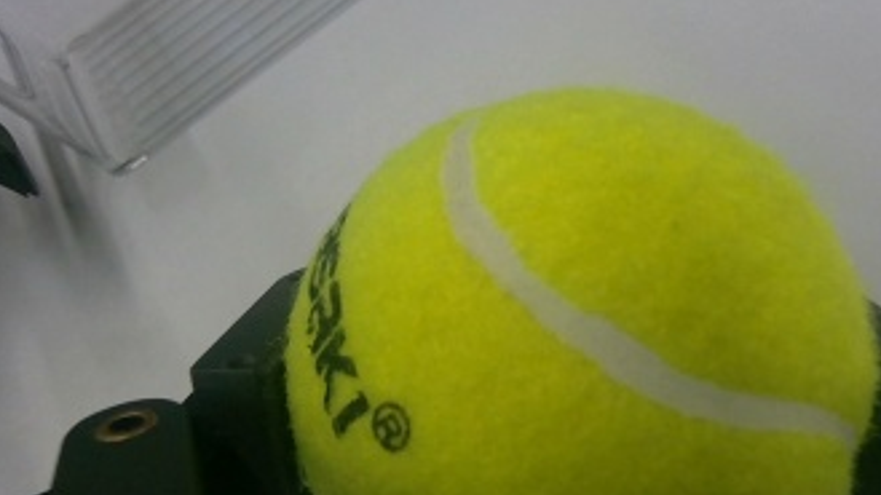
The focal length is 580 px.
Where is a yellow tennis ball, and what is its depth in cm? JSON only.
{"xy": [582, 351], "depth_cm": 5.4}
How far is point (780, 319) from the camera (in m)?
0.06
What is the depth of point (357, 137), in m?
0.21
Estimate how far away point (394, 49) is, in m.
0.22
